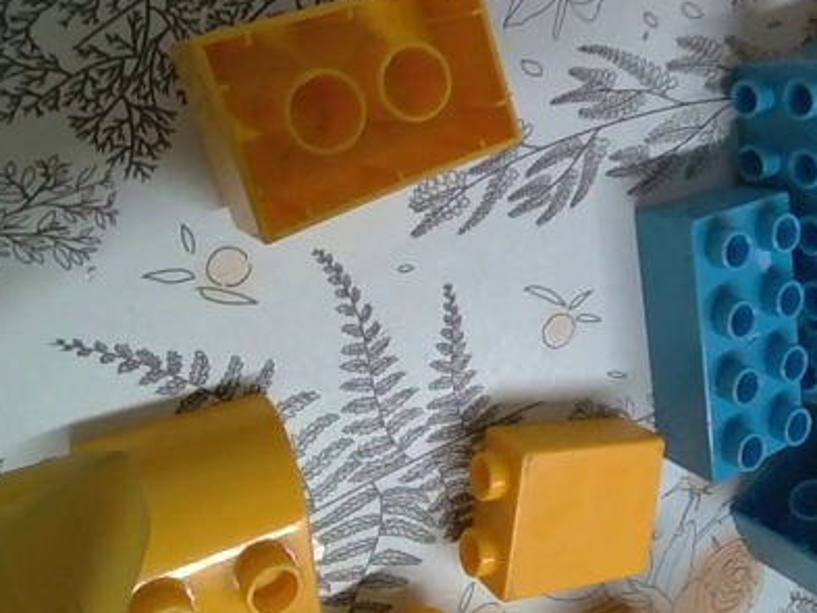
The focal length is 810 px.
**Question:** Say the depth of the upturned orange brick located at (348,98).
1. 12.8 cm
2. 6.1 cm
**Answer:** 1. 12.8 cm

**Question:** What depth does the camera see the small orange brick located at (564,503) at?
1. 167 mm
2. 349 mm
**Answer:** 1. 167 mm

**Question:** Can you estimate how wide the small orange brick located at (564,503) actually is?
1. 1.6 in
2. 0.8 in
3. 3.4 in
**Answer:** 1. 1.6 in

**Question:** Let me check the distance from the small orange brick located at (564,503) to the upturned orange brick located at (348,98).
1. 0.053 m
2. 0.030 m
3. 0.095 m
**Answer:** 3. 0.095 m

